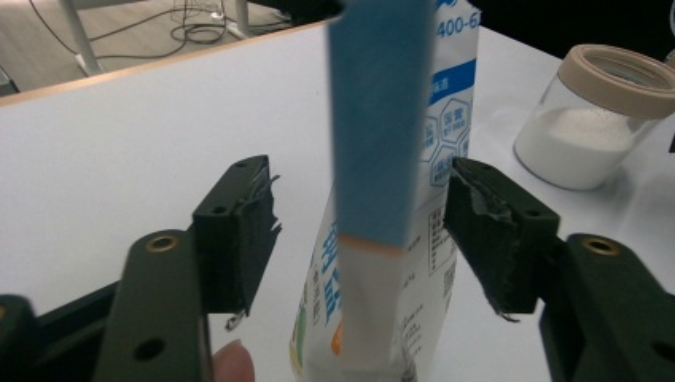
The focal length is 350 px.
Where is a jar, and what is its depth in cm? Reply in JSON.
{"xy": [608, 99], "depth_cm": 23.3}
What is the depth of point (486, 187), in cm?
8.7
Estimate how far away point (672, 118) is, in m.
0.402
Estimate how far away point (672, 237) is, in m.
0.264
